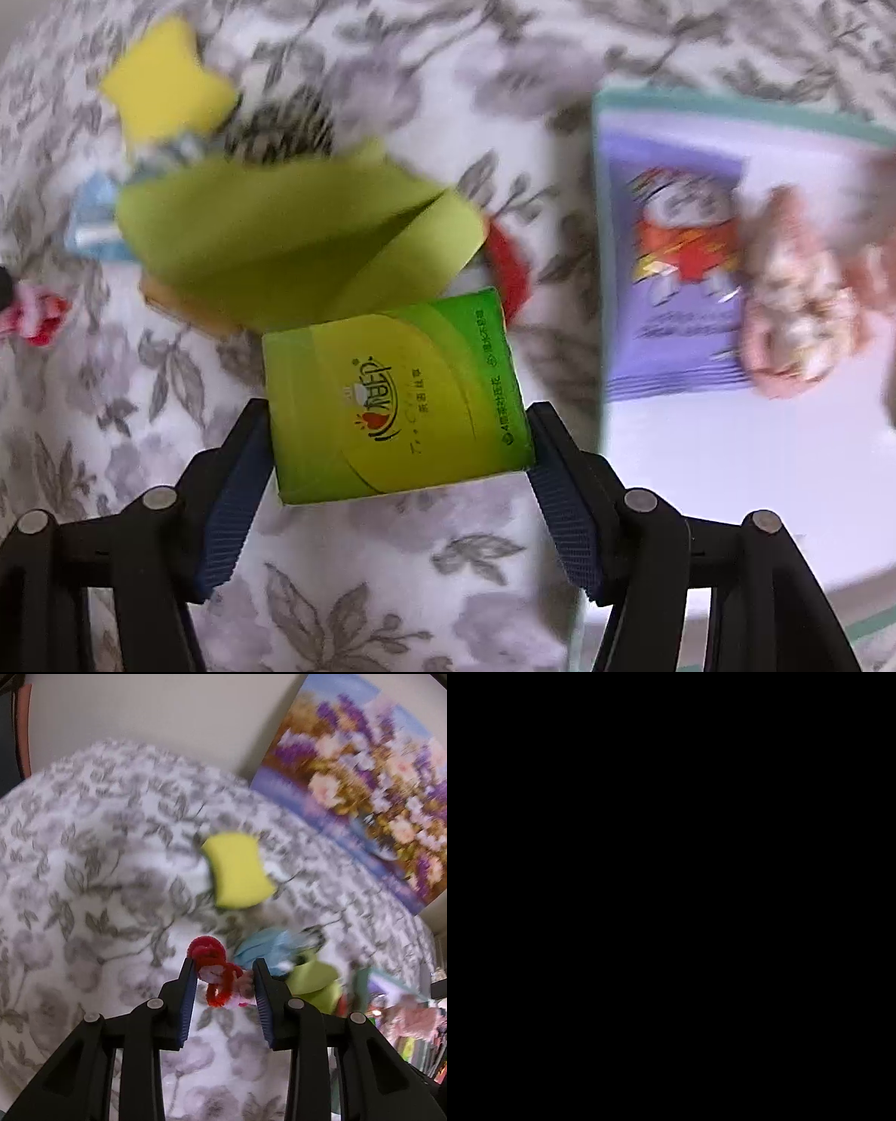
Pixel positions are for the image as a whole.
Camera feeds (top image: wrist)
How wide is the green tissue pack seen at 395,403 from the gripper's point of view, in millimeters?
60 millimeters.
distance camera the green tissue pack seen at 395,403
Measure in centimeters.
10.6 centimeters.
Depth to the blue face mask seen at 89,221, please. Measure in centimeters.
15.1 centimeters.
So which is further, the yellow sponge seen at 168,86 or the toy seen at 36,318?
The yellow sponge.
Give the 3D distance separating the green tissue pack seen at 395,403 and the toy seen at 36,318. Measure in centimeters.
14.7 centimeters.
